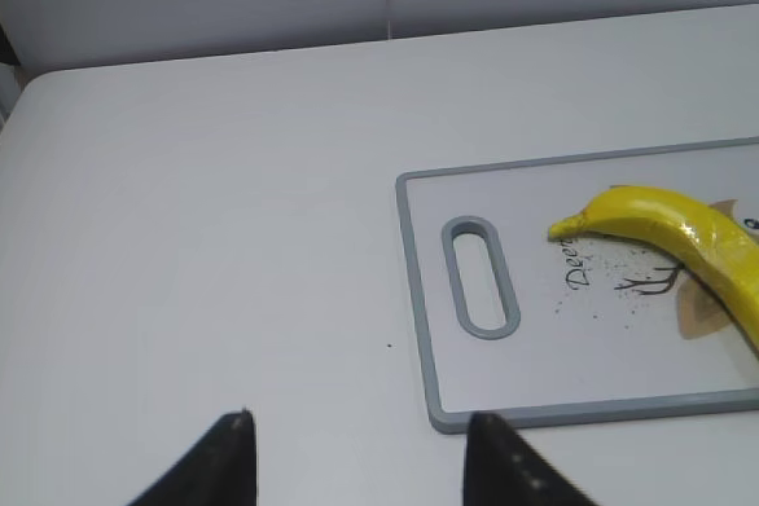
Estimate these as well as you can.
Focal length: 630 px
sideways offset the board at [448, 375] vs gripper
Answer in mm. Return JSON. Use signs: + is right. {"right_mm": 58}
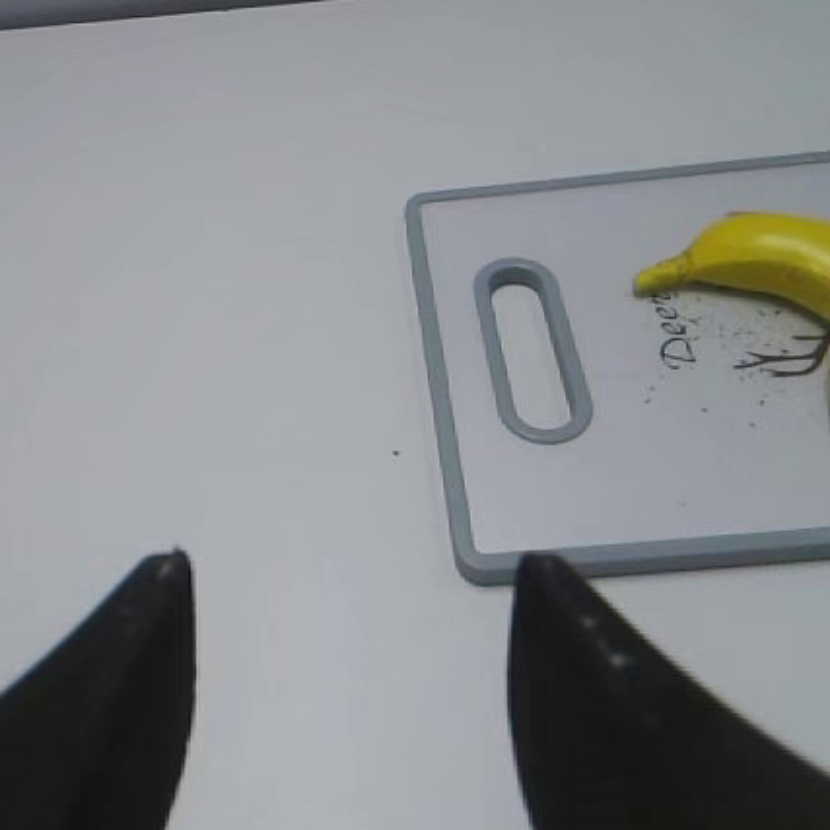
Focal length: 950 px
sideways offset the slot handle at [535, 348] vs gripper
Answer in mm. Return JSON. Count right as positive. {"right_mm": 89}
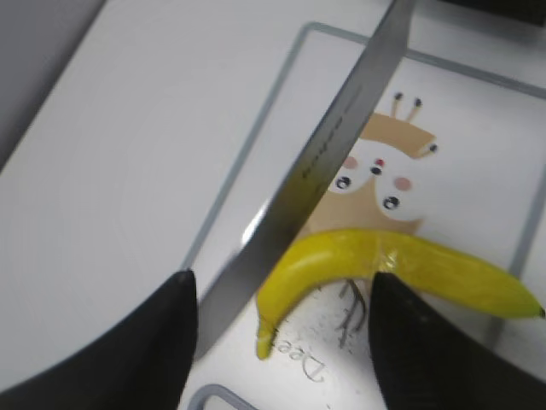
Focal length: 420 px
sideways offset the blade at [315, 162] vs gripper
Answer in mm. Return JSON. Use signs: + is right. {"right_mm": 30}
